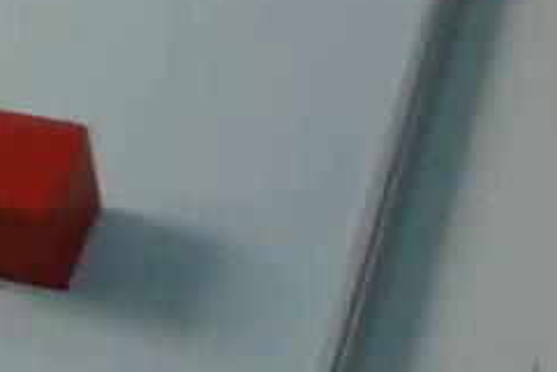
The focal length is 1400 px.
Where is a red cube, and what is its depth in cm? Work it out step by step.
Position in the image: (17, 197)
Edges: (2, 278), (32, 116)
Size in the image = sqrt((32 - 2)^2 + (278 - 116)^2) = 165 px
Real size: about 6.8 cm
Depth = focal length * real size / size in the image = 1400 * 6.8 / 165 = 57.7 cm
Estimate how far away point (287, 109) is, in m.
0.630
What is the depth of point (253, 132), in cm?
62.4
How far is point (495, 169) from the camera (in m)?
0.600
